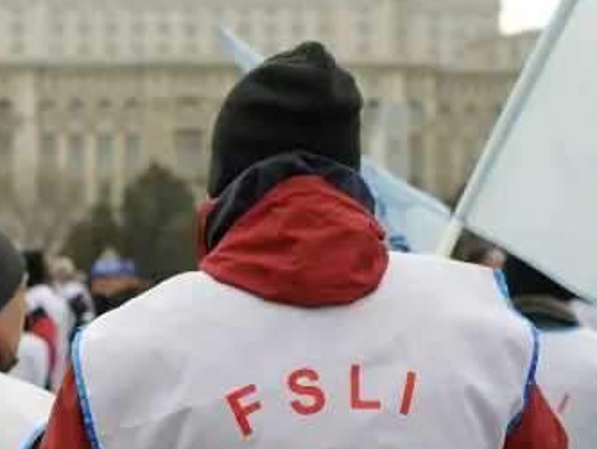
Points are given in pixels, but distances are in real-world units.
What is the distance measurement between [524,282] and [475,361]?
171 centimetres

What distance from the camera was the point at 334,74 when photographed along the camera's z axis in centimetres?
182

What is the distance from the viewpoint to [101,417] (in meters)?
1.52

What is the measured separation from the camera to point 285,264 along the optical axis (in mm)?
1581

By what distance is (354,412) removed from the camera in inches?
62.0

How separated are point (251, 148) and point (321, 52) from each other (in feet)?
0.65

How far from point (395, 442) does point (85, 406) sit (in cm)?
46

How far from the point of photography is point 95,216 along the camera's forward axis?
44381 millimetres

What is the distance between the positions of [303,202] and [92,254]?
39.2 m

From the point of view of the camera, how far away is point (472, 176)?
231cm

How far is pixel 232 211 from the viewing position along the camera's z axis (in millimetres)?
1698

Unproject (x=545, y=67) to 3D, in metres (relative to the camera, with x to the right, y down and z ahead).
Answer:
(0.50, -0.31, 2.27)

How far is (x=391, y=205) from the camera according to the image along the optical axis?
519 cm

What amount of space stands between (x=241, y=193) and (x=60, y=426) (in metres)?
0.45

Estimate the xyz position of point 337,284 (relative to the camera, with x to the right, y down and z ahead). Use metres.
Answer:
(0.06, 0.09, 1.59)

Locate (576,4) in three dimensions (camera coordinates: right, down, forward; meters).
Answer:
(0.56, -0.44, 2.28)

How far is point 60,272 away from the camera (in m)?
14.0
